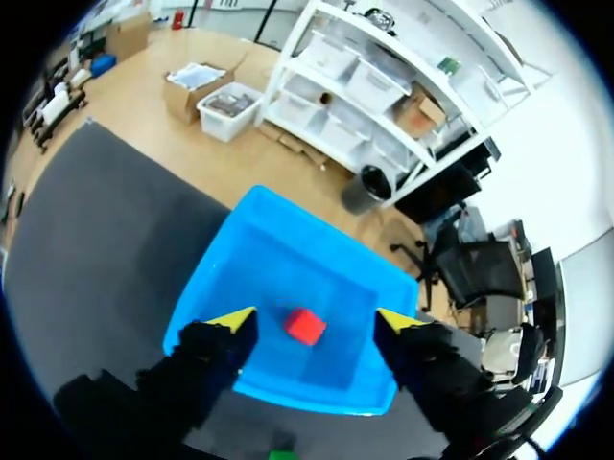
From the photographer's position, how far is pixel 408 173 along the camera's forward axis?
53.00 inches

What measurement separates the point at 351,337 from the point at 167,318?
8.83 inches

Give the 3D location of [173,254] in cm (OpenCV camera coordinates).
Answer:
(-15.7, 2.2, 18.3)

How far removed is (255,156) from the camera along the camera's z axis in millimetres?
1175

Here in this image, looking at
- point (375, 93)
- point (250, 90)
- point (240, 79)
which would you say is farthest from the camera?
point (240, 79)

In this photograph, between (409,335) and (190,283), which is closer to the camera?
(409,335)

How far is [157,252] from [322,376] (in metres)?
0.24

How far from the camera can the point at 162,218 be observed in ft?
0.62

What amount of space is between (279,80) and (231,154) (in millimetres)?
560

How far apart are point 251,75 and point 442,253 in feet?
7.32

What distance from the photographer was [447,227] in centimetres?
110.8

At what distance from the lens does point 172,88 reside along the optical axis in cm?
77.3

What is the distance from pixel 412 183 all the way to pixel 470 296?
0.84 metres

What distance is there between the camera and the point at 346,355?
0.23 meters

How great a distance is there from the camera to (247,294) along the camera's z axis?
0.676 feet

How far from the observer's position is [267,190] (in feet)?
0.60

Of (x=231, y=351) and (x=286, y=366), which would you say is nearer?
(x=231, y=351)

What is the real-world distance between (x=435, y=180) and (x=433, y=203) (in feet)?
0.74

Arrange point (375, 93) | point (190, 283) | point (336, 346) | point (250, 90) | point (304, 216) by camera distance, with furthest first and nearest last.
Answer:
point (250, 90), point (375, 93), point (336, 346), point (304, 216), point (190, 283)

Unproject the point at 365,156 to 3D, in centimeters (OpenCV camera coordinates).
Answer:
(31.4, -49.7, 119.7)

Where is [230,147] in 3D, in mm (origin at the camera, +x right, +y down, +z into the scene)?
(-538, -555, 1117)

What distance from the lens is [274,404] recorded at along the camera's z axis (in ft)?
0.55

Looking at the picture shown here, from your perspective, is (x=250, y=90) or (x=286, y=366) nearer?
(x=286, y=366)
